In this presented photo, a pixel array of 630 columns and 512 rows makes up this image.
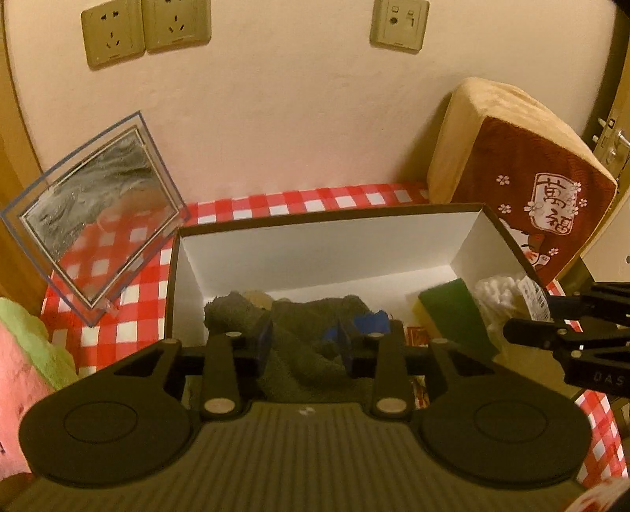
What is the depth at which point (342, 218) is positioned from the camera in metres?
0.28

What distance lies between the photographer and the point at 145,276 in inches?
13.59

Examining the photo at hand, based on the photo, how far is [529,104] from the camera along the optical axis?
0.963 ft

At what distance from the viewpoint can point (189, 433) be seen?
0.05m

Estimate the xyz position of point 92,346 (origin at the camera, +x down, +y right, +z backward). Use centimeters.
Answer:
(11.5, -25.3, -26.9)

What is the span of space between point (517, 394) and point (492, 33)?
1.811 feet

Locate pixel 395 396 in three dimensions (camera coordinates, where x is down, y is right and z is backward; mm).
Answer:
(35, 22, -62)

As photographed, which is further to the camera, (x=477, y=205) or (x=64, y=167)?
(x=477, y=205)

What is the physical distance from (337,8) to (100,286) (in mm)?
460

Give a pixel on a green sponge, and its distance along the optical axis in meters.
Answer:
[453,311], 0.300 meters

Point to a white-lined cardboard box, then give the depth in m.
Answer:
(315,252), 0.306 m

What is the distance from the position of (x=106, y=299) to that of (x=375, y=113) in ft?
1.51

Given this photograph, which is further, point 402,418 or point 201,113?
point 201,113

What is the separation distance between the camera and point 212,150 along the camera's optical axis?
1.311 feet

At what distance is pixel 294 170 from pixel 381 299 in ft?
0.81

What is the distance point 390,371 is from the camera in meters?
0.07

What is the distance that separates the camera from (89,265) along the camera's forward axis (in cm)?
27.6

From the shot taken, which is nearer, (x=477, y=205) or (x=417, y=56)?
(x=477, y=205)

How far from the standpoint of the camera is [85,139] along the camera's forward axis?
12.51 inches

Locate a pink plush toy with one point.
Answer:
[24,378]
